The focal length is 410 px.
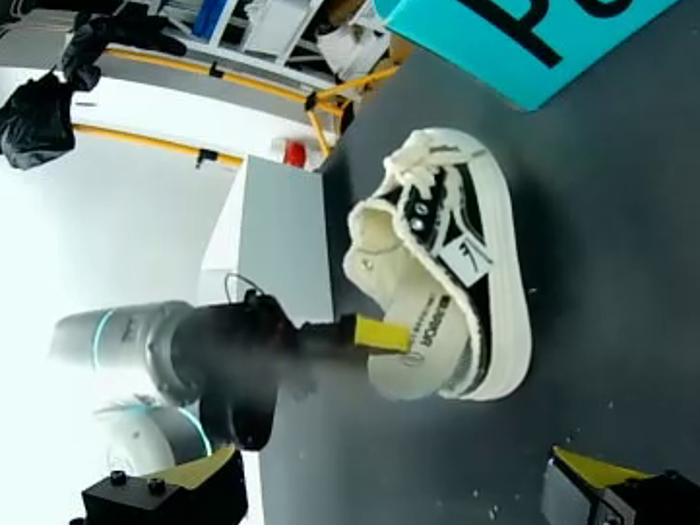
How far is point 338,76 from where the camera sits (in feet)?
8.280

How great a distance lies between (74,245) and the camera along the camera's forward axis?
1569 millimetres

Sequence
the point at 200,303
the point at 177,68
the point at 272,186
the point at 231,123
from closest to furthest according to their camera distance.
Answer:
1. the point at 272,186
2. the point at 200,303
3. the point at 177,68
4. the point at 231,123

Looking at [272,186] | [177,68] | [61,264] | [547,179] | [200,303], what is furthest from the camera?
[177,68]

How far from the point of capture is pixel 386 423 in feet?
1.345

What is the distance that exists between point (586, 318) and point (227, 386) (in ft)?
0.824

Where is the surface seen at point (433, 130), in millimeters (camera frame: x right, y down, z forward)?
(71, -118, 346)

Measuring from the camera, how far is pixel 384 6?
26.8cm

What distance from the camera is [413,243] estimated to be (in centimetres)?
27.1

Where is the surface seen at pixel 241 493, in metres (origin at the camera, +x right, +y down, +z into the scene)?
(-0.033, 0.064, 0.100)

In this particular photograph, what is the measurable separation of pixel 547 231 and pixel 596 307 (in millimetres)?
73

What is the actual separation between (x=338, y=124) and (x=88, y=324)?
2198mm

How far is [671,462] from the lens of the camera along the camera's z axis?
15.8 centimetres

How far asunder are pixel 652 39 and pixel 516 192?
17.9 centimetres

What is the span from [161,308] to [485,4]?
13.61 inches

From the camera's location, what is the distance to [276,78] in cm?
228.7

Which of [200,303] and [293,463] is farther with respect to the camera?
[200,303]

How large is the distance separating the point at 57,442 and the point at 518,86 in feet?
5.791

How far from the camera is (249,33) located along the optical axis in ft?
6.592

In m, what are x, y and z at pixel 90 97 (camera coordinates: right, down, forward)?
(-1.500, -0.982, 1.868)

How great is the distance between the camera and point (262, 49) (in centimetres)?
210.2

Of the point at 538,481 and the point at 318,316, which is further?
the point at 318,316

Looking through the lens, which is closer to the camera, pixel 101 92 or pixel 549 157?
pixel 549 157
